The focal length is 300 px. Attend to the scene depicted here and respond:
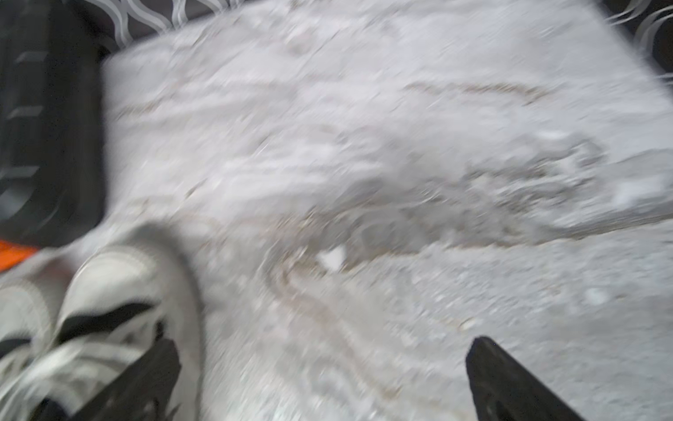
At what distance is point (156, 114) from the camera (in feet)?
1.027

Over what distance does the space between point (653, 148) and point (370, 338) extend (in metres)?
0.260

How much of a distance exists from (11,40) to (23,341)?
0.907 feet

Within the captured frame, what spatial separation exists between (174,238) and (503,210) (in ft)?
0.906

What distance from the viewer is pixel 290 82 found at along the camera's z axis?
12.00 inches

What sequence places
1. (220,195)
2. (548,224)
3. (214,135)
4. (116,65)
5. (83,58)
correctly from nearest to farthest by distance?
(548,224)
(220,195)
(214,135)
(83,58)
(116,65)

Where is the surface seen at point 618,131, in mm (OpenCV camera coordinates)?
(230, -61, 248)

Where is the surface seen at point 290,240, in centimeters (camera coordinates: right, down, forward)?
(-4.0, 2.2, 25.0)

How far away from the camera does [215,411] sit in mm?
217

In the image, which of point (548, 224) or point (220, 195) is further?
point (220, 195)

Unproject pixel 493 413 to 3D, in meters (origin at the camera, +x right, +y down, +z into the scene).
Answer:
(0.044, 0.053, 0.090)

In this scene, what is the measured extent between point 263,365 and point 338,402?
0.057 meters

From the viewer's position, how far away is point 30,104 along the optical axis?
0.242 metres

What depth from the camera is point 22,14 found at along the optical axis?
0.295 metres

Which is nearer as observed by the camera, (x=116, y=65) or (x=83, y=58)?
(x=83, y=58)

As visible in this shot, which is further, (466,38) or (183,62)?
(183,62)

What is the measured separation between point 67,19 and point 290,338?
416mm

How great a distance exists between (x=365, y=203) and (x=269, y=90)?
15.6 centimetres

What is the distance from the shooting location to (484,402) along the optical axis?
9.4 cm

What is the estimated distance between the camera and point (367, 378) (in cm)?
21.3

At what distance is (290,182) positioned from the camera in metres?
0.267

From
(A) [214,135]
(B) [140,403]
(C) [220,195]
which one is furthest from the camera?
(A) [214,135]

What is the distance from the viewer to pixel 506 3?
1.004ft
